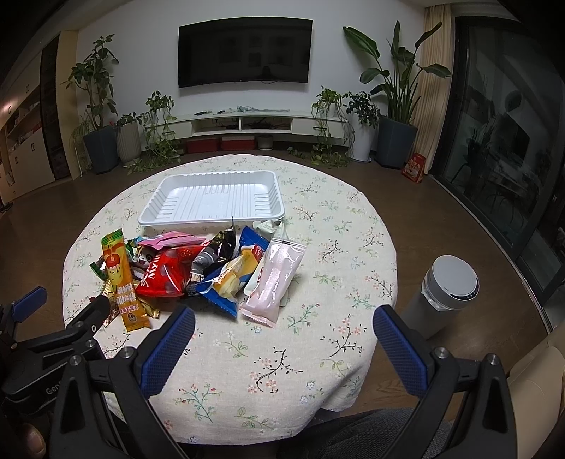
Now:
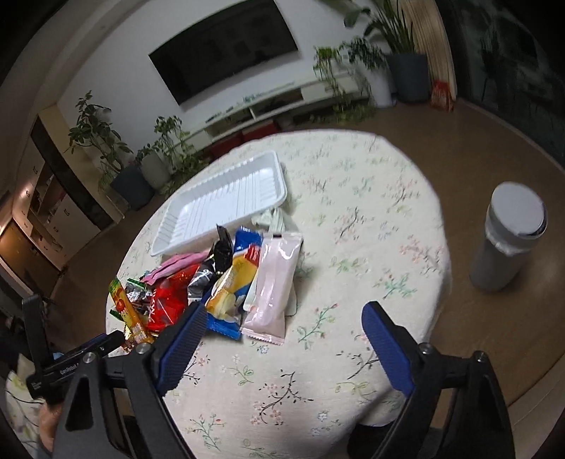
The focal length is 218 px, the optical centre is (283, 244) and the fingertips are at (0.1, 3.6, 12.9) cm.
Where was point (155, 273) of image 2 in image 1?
[159, 240]
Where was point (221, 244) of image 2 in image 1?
[230, 235]
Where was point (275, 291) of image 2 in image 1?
[279, 283]
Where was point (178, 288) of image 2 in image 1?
[180, 261]
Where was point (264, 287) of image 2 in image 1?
[269, 279]
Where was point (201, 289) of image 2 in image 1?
[203, 268]
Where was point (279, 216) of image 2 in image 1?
[283, 228]
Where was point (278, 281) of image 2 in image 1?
[281, 277]
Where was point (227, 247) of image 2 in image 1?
[234, 239]
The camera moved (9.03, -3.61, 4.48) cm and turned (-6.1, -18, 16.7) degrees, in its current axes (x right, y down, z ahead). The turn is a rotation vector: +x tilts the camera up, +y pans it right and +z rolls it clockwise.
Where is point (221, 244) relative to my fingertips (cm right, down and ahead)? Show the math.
Match in image 1: (230, 235)
Lens distortion: small
Without the rotation = (230, 235) rotated by (6.1, 18, -16.7) degrees = (295, 218)
Disparity in x = 295 − 221 = 74 px
Pixels from centre = 295 − 283 = 12 px
Depth = (focal length × move right − pixels from centre × move ahead) ÷ disparity = (218 × 9.03 − 12 × 4.48) ÷ 74 = (1968.54 − 53.76) ÷ 74 = 1914.78 ÷ 74 = 25.9 cm
Right of the camera ≈ -7.5 cm
Down from the camera ≈ -0.1 cm
Offset = (right, down, depth) − fingertips = (-7.5, -0.1, 25.9) − (0.1, 3.6, 12.9) = (-7.6, -3.7, 13.0) cm
Would the fingertips close on that exact spot? no
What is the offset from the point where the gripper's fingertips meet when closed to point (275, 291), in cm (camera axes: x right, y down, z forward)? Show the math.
Match in image 1: (279, 283)
Lens distortion: small
Without the rotation = (279, 283) rotated by (6.1, 18, -16.7) degrees = (357, 250)
Disparity in x = 357 − 275 = 82 px
Pixels from centre = 357 − 283 = 74 px
Depth = (focal length × move right − pixels from centre × move ahead) ÷ disparity = (218 × 9.03 − 74 × 4.48) ÷ 82 = (1968.54 − 331.52) ÷ 82 = 1637.02 ÷ 82 = 20.0 cm
Right of the camera = (x − centre x) × depth ÷ focal length = (275 − 283) × 20.0 ÷ 218 = -0.7 cm
Down from the camera = (y − centre y) × depth ÷ focal length = (291 − 244) × 20.0 ÷ 218 = 4.3 cm
Offset = (right, down, depth) − fingertips = (-0.7, 4.3, 20.0) − (0.1, 3.6, 12.9) = (-0.8, 0.7, 7.1) cm
Would the fingertips close on that exact spot? no
